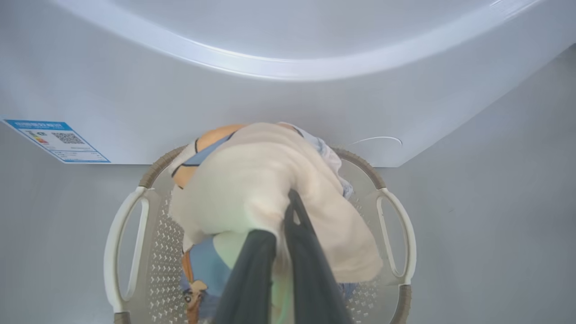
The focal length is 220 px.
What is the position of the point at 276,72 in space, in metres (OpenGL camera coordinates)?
(-0.009, 0.079, -0.209)

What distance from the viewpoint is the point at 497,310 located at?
1.162 feet

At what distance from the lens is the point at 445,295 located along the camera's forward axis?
0.35m

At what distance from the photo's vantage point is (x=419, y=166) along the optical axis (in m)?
0.46

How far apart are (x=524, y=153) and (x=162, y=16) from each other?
0.80 meters

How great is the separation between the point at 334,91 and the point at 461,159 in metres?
0.44

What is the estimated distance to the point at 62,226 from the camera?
30.7cm

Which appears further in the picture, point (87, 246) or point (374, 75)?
point (87, 246)

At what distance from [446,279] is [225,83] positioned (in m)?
0.46

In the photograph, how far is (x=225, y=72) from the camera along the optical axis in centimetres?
19.8

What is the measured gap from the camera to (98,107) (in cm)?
23.0

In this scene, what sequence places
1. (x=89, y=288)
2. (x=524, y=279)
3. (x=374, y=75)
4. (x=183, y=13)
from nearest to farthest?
(x=183, y=13) → (x=374, y=75) → (x=89, y=288) → (x=524, y=279)

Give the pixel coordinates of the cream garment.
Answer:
(251, 179)

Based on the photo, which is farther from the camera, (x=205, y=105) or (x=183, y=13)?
(x=205, y=105)

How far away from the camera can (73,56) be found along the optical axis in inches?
6.67

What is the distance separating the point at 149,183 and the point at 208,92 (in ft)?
0.36

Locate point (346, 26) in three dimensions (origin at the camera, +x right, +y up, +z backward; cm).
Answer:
(5.0, 10.7, -18.1)

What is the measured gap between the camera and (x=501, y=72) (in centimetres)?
21.2
